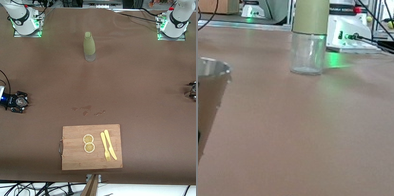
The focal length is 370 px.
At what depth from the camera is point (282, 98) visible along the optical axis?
0.560m

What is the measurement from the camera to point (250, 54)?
98.7cm

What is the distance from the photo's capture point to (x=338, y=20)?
121.7 cm

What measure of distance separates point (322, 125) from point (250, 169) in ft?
0.531

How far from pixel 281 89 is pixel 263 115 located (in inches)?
6.07

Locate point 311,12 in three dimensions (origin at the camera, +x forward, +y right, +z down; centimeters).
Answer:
(74.9, 3.0, -17.2)

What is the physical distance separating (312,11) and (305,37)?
0.053 meters

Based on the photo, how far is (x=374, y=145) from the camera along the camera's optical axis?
0.413 meters

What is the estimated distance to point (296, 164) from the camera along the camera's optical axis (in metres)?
0.338

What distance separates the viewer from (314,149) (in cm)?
37.8

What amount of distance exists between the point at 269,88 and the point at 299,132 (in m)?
0.208

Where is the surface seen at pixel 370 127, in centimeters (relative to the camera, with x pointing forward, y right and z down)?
(46.9, 8.7, 3.5)

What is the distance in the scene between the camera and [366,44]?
4.152ft

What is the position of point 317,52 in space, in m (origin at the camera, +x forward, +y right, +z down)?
(0.769, 0.041, -0.093)

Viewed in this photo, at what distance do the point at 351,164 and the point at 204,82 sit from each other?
0.262 m

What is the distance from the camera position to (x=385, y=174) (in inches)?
13.48

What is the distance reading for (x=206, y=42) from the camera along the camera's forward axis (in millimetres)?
1165
